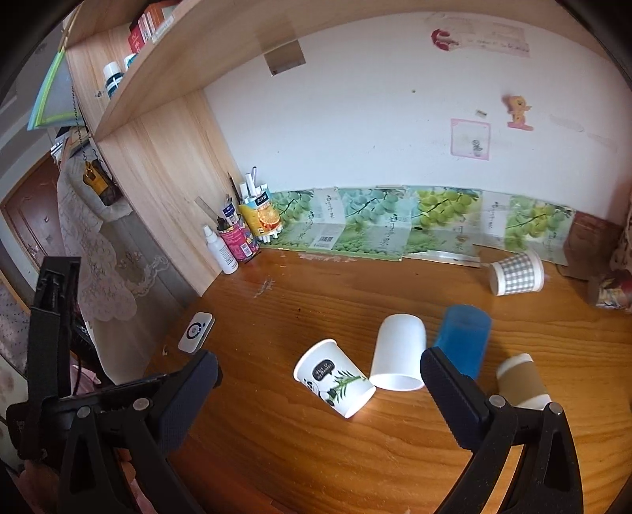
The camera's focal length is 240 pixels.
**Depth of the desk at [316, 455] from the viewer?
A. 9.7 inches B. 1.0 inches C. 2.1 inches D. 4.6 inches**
A

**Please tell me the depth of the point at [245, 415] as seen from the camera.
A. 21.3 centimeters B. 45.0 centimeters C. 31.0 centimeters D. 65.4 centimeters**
C

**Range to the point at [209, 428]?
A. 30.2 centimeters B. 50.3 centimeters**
A

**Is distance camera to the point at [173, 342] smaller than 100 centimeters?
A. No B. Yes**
B

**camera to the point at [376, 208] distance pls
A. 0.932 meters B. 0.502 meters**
B

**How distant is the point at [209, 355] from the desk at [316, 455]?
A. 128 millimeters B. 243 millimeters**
B

